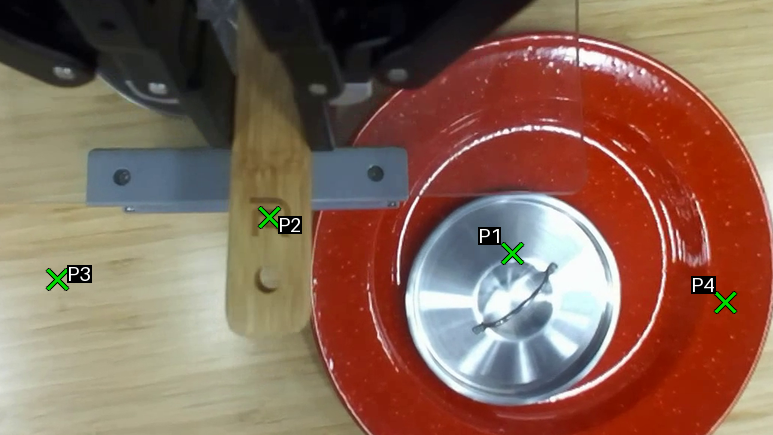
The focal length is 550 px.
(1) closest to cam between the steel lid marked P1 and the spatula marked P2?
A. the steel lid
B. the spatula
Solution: B
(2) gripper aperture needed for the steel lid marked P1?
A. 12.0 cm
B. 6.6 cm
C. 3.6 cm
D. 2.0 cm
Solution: A
